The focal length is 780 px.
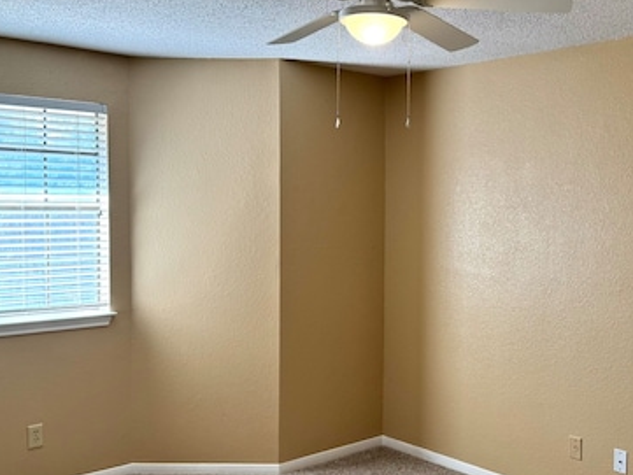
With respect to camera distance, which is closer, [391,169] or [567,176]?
[567,176]

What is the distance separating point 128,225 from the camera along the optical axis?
429 centimetres

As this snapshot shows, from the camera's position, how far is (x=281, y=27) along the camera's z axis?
3405 millimetres

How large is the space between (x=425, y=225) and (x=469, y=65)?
0.93m

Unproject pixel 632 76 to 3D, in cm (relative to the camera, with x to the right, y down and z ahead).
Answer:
(142, -73, 340)

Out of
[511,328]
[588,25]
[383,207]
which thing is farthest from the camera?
[383,207]

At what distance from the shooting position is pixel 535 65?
381 cm

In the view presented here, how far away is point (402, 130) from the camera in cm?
458

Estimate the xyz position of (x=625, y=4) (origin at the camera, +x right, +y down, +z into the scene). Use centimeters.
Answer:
(116, -88, 285)

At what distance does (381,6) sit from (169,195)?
2.26 meters

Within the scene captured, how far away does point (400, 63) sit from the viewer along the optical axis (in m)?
4.15

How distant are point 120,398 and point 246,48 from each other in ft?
6.46

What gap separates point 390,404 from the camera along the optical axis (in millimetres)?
4704

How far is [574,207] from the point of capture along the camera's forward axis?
3.66 m

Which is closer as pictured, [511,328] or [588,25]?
[588,25]

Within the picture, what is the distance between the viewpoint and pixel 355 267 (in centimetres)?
457

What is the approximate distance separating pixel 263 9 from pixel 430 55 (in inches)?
42.8

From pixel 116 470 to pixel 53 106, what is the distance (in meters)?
1.93

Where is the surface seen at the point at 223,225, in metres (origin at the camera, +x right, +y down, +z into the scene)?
(-0.49, -0.07, 4.26)

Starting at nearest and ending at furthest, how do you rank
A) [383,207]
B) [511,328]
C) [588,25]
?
[588,25] → [511,328] → [383,207]

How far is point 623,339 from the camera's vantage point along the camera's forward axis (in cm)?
346

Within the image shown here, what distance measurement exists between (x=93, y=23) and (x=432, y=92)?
1862mm
